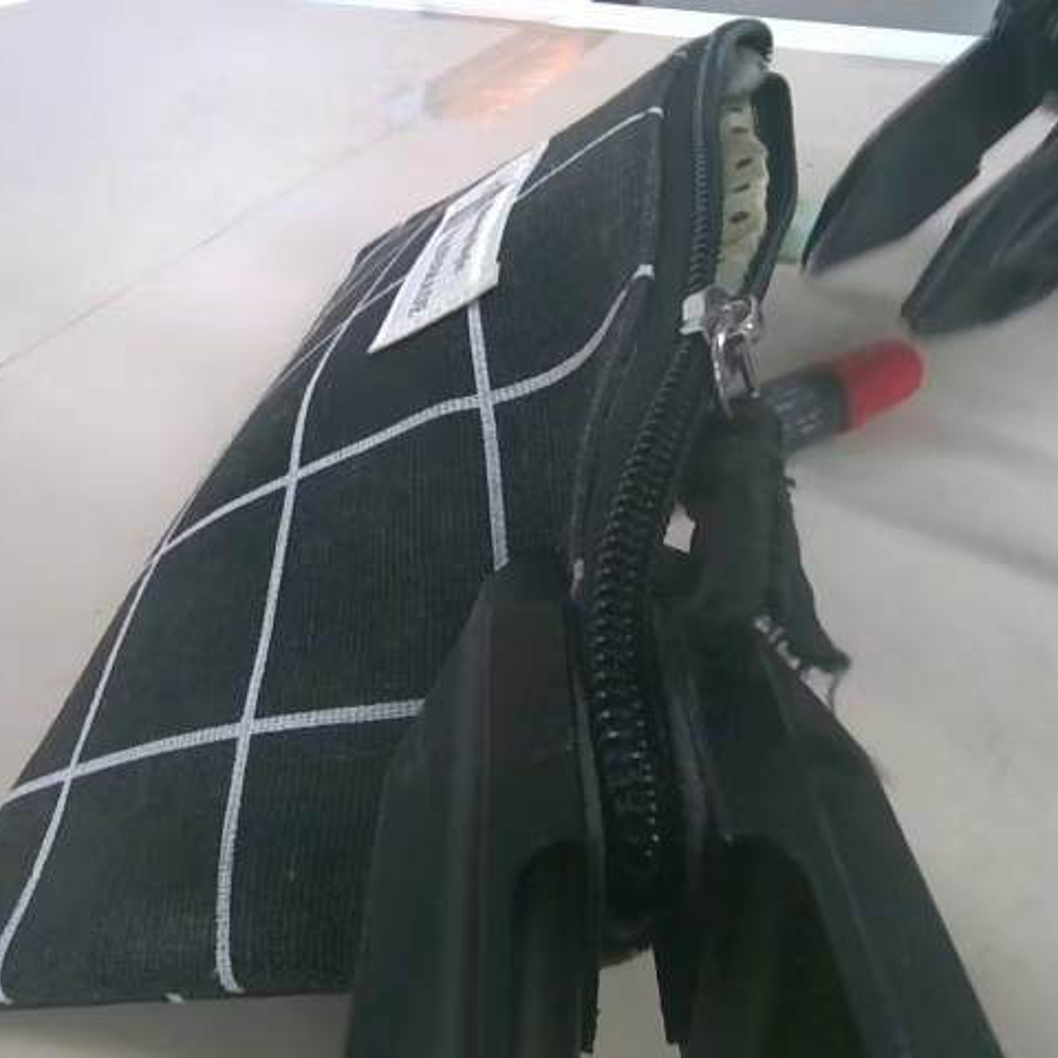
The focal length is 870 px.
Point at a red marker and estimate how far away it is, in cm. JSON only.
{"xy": [818, 402], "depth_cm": 22.0}
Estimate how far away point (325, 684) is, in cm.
11.3
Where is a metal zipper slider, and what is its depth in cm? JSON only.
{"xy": [730, 320], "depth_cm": 9.3}
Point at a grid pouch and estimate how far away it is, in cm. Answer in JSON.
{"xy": [501, 395], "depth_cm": 12.5}
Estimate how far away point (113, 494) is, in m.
0.234
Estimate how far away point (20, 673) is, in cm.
19.0
